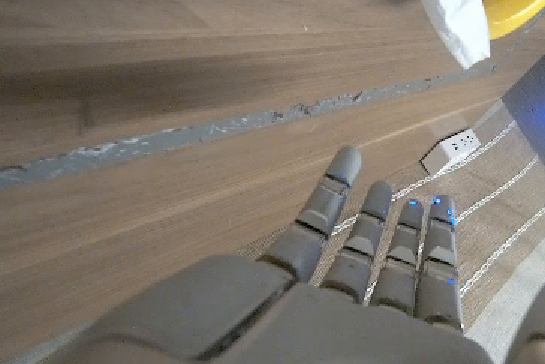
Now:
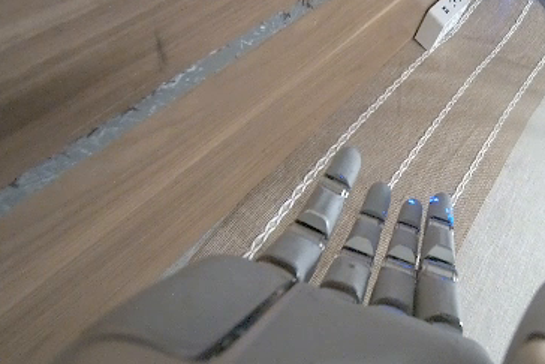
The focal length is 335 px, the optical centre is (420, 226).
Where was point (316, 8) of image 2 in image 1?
[317, 116]
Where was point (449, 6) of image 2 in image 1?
[460, 144]
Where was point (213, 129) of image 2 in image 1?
[151, 205]
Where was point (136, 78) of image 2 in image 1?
[35, 136]
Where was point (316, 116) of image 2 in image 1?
[297, 209]
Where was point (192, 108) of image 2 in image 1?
[123, 180]
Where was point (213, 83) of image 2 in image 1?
[161, 159]
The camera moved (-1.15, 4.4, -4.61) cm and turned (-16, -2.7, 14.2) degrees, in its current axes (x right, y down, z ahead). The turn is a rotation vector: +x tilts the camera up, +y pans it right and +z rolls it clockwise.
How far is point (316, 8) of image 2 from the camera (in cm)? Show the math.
Match in image 1: (317, 116)
Lens distortion: small, but non-square pixels can throw off triangulation
Depth by eye ≈ 32.9 cm
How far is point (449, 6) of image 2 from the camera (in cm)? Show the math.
Match in image 1: (460, 144)
Lens distortion: small, but non-square pixels can throw off triangulation
Depth by eye ≈ 68.7 cm
